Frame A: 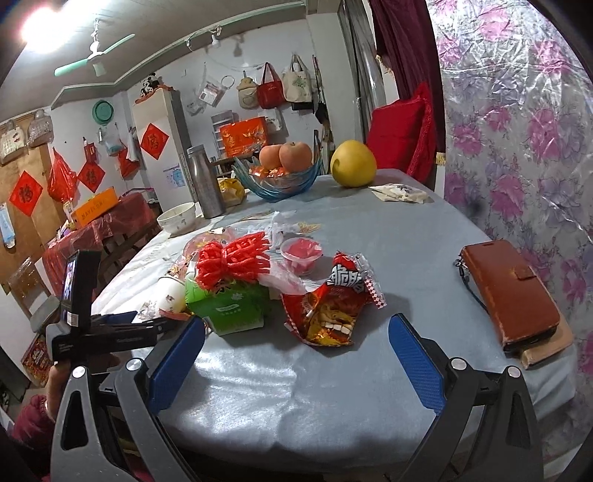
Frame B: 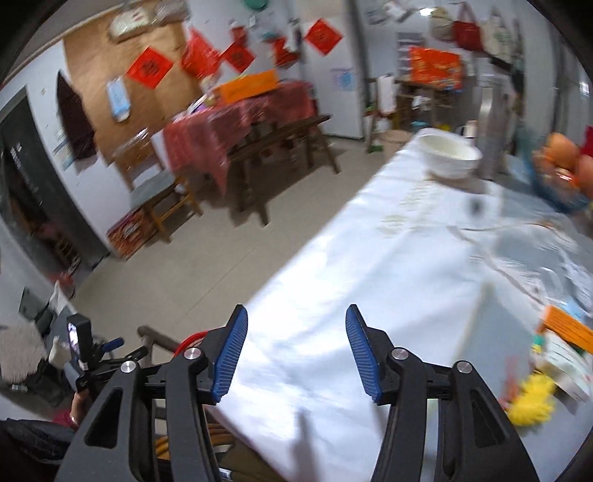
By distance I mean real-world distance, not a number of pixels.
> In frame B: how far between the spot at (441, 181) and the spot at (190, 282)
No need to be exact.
Around 1329mm
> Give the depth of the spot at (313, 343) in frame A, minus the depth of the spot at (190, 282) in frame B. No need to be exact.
-1057mm
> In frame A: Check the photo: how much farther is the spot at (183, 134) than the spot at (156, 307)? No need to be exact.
Around 1902mm
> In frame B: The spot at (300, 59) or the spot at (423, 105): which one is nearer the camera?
The spot at (423, 105)
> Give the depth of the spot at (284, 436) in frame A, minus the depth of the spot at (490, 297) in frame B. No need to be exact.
-46mm
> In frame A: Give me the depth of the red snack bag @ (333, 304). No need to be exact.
Around 214mm
